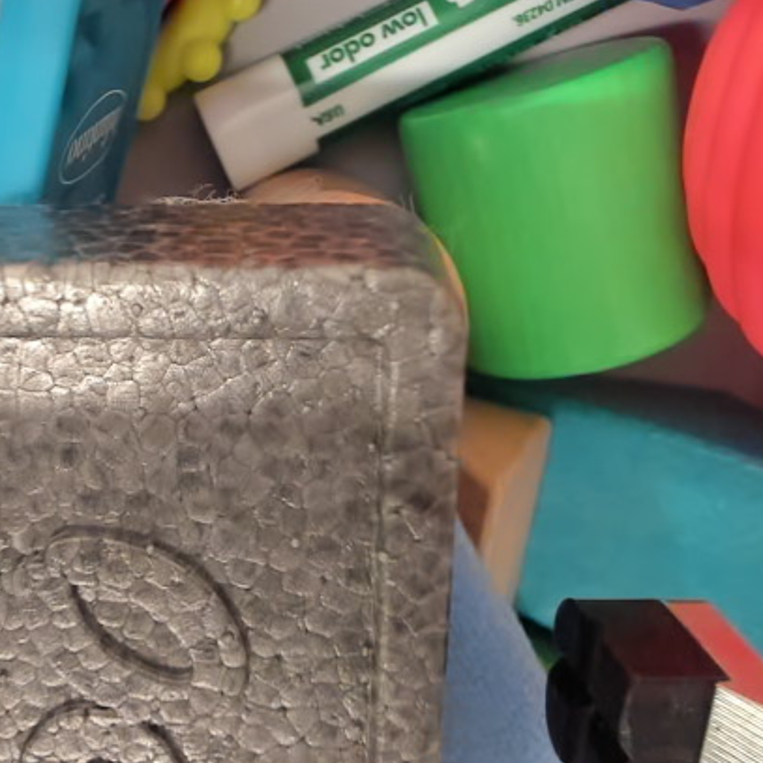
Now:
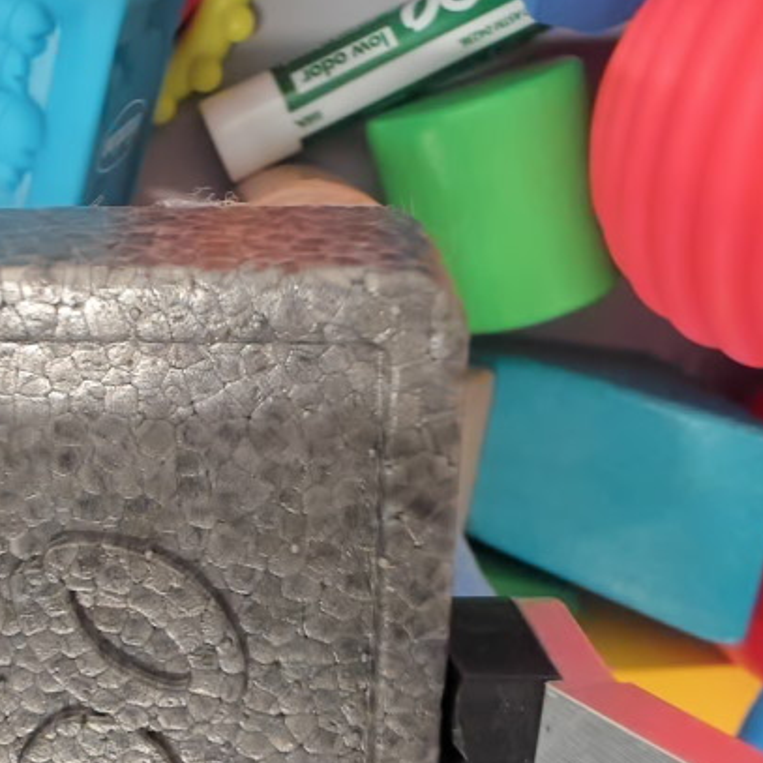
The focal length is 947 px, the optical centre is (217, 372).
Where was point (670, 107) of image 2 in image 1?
out of view
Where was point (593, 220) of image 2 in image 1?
[685, 239]
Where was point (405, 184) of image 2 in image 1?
[449, 194]
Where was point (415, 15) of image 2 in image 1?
out of view
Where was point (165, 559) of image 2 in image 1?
moved
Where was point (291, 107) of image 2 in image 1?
[307, 101]
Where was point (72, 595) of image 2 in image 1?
moved
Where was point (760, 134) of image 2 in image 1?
out of view
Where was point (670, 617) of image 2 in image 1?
out of view
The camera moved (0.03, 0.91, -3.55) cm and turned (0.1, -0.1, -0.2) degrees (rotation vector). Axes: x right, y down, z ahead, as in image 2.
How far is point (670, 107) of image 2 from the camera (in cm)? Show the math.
In image 1: out of view, so can't triangulate
Depth ≈ 14.7 cm
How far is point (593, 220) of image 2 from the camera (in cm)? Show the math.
In image 1: (685, 239)
Lens distortion: small
Without the rotation = (685, 239) rotated by (-0.1, 0.1, 0.2) degrees = (687, 242)
Disparity in x = 687 − 593 = 94 px
Pixels from centre = 687 − 217 = 470 px
Depth = (focal length × move right − pixels from centre × move ahead) / disparity = (947 × 0.03 − 470 × (-3.55)) / 94 = (28.41 − (-1668.5)) / 94 = 1696.91 / 94 = 18.1 cm
